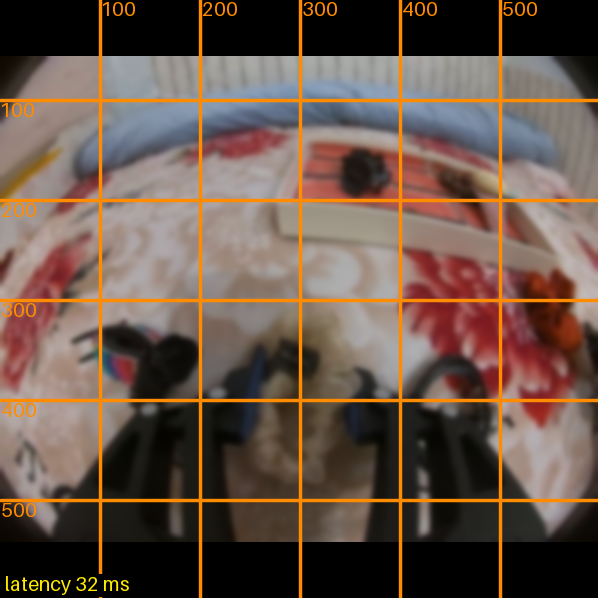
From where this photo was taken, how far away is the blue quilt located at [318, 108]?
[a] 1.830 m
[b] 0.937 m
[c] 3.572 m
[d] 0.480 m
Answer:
d
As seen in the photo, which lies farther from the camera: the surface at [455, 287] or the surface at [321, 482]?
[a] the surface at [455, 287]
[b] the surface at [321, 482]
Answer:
a
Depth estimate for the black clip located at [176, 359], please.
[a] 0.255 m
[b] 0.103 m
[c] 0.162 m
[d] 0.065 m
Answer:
b
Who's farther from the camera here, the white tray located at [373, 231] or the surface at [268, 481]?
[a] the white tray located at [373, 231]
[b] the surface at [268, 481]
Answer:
a
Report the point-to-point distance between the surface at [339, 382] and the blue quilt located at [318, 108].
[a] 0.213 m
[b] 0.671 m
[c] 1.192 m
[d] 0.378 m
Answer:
b
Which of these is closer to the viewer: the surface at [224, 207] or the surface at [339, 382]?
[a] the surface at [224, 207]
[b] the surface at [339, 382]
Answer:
b
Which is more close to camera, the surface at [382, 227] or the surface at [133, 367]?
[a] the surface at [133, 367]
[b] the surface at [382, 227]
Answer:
a
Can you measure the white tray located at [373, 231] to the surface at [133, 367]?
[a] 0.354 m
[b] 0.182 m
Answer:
b
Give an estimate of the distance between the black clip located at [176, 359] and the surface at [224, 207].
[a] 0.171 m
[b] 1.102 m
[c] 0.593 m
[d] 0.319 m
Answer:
a
